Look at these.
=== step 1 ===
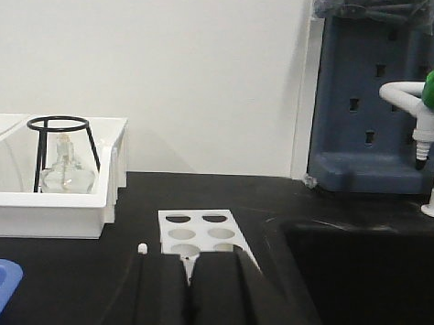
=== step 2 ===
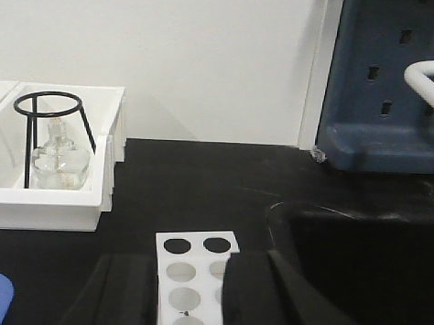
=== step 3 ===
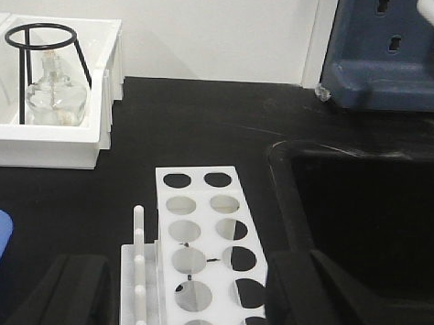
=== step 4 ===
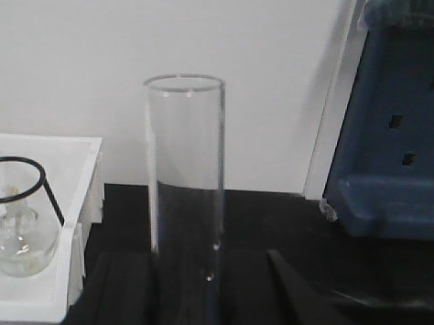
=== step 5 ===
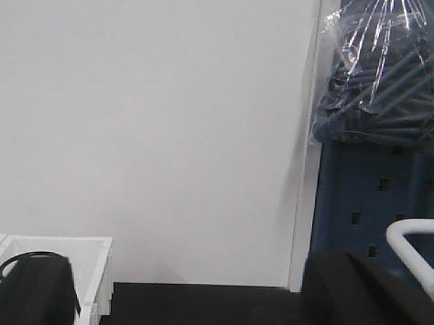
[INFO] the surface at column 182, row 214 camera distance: 73.7 centimetres.
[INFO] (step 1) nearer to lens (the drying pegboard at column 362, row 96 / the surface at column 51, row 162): The surface at column 51, row 162.
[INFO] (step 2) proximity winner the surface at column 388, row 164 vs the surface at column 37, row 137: The surface at column 37, row 137.
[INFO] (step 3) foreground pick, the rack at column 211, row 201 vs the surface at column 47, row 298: The surface at column 47, row 298.
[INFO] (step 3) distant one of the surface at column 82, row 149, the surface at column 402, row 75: The surface at column 402, row 75.
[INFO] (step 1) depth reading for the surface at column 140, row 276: 10.4 centimetres.
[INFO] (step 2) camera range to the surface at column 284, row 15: 69.5 centimetres.
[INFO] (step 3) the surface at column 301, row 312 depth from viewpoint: 9.2 centimetres.
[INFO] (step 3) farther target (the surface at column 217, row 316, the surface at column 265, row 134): The surface at column 265, row 134.
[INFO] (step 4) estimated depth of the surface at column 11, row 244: 46.7 centimetres.
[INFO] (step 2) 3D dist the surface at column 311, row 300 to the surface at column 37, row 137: 54.0 centimetres.
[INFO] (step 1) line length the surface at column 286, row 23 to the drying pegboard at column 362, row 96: 17.5 centimetres.
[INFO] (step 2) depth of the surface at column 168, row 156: 72.6 centimetres.
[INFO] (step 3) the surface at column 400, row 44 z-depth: 71.2 centimetres.
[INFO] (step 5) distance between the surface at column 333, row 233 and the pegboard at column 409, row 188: 12.9 centimetres.
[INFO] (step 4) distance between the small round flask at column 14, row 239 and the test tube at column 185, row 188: 42.7 centimetres.
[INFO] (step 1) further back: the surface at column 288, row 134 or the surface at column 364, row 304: The surface at column 288, row 134.
